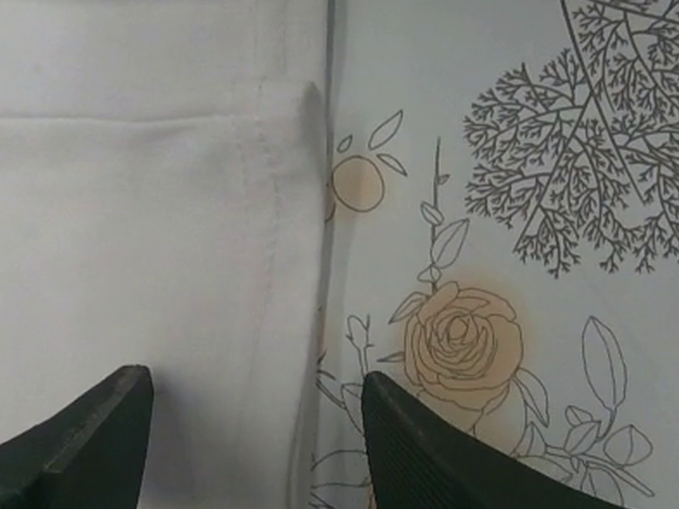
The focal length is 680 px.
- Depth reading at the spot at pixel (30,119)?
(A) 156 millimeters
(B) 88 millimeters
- (A) 156 millimeters
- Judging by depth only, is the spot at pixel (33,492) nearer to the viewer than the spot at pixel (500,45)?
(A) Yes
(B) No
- (A) Yes
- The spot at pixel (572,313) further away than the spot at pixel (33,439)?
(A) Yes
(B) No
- (A) Yes
